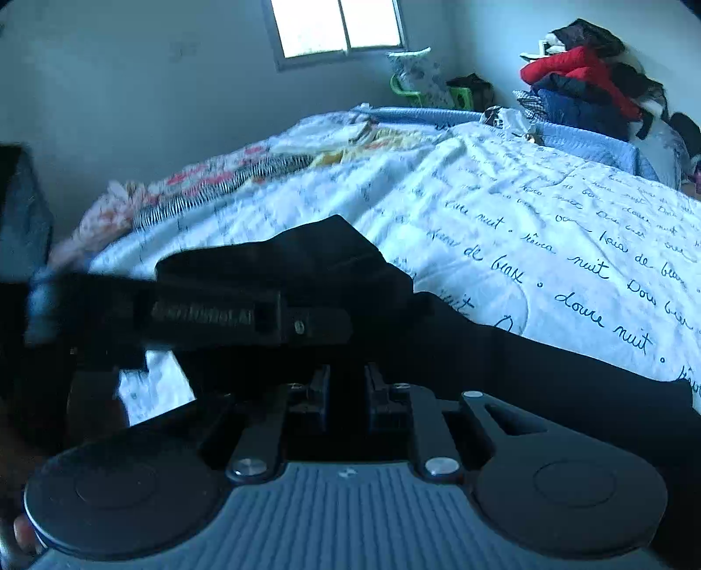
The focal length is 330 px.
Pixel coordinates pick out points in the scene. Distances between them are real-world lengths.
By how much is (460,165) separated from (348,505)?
1.897ft

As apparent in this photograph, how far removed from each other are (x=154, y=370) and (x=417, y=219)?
0.32 metres

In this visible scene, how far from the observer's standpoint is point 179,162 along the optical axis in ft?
6.00

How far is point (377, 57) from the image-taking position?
2072 millimetres

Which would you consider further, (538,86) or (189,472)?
(538,86)

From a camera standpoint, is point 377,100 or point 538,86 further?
point 377,100

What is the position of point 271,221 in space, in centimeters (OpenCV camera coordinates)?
(-11.2, -10.6, 44.4)

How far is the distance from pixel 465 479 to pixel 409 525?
18 mm

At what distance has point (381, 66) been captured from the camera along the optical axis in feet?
6.95

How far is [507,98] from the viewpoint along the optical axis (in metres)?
2.07

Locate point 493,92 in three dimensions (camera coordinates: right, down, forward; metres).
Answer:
(1.200, -1.704, 2.150)

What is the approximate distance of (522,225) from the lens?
1.067ft

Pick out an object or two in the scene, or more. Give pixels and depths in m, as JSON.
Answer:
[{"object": "pants", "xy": [548, 373], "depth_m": 0.153}]

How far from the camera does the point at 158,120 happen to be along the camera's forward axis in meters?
1.65

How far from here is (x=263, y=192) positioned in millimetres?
547

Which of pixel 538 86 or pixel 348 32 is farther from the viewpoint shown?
pixel 348 32

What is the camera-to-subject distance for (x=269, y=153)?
3.196ft

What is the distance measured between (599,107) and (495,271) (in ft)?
5.38
